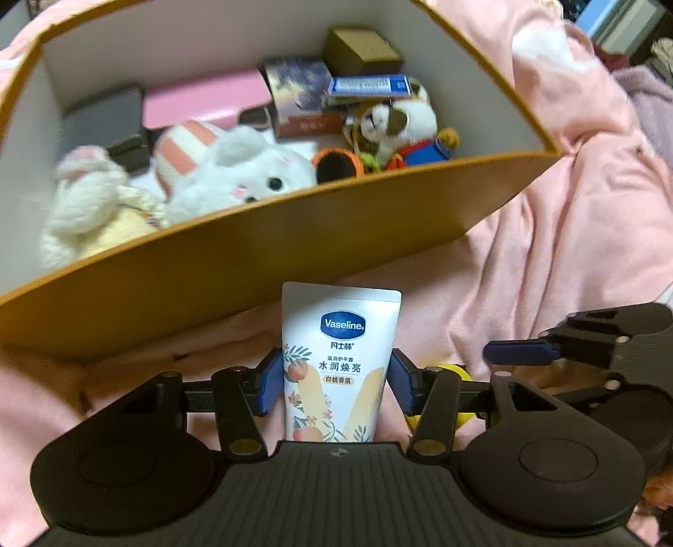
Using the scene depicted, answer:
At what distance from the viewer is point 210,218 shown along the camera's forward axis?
0.246 ft

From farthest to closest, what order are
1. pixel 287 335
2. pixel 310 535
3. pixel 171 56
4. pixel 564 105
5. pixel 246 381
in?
pixel 564 105, pixel 171 56, pixel 287 335, pixel 246 381, pixel 310 535

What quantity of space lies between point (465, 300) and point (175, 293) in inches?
7.49

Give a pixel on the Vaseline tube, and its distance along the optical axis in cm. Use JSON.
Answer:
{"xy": [340, 361], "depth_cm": 12.6}

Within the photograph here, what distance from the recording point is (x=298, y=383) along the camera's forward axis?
12.8cm

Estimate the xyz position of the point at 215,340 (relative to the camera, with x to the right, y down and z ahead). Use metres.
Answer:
(-0.072, 0.035, 0.171)

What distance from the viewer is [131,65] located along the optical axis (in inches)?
6.43

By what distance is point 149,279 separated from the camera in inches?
3.42

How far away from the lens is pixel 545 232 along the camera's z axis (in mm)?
210

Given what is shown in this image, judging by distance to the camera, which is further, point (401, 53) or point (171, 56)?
point (401, 53)

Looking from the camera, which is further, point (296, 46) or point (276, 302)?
point (296, 46)

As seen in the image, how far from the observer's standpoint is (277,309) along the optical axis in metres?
0.19

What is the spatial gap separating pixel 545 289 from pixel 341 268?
0.16 meters

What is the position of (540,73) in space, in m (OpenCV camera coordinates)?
(0.208, -0.214, 0.220)

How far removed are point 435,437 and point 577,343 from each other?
15.1 cm

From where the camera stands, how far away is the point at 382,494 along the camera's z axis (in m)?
0.05

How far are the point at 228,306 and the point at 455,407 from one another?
12.0 centimetres

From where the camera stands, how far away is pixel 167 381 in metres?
0.09
